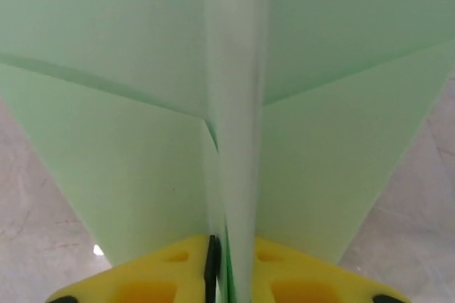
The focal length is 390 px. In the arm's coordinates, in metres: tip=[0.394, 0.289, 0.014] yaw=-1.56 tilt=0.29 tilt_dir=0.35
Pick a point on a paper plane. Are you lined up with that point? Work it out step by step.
Paper plane: at (124, 30)
Where the gripper would land: (223, 255)
Gap right in the image ≈ -0.019 m
Gap up in the image ≈ 0.053 m
Image right, in the arm's axes = (cos(yaw), sin(yaw)) = (cos(-1.56), sin(-1.56)) = (0.011, -1.000)
Image up, in the arm's axes = (-sin(yaw), cos(yaw)) = (1.000, 0.011)
Move = gap right × image right + gap up × image up = -0.019 × (0.011, -1.000) + 0.053 × (1.000, 0.011) = (0.053, 0.020) m
Goal = tip + move = (0.394, 0.289) + (0.053, 0.020) = (0.447, 0.309) m
Distance to move = √(0.053² + 0.020²) = 0.057 m
Lined up (within 0.02 m)? 0.057 ≥ 0.02, so no
